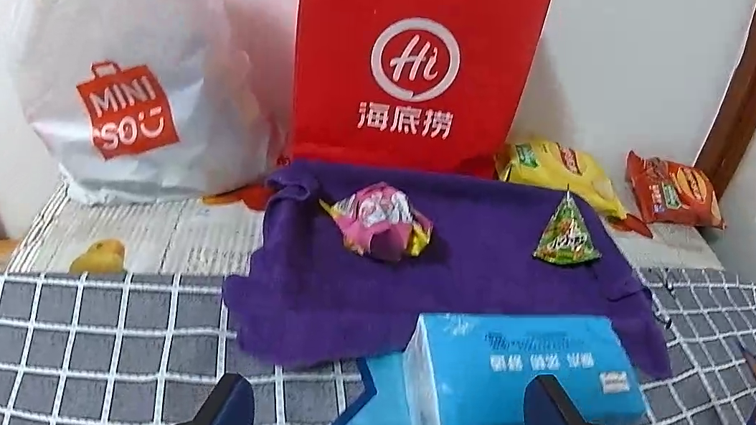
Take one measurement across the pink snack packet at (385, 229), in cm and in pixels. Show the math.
Actual size ≈ 6.6 cm
Opposite edges: (365, 188), (400, 260)
Size in the image = sqrt((400 - 365)^2 + (260 - 188)^2) = 80 px
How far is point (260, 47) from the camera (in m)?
0.456
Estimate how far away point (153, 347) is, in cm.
29.0
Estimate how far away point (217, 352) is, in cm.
30.0
